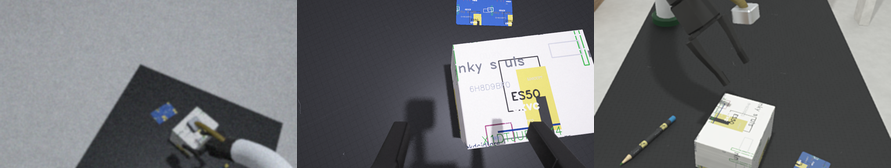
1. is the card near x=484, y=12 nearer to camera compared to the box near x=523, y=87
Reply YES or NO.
NO
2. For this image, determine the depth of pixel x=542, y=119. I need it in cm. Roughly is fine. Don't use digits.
Fourteen centimetres
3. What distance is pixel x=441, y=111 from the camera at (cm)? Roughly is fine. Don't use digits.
Twenty-two centimetres
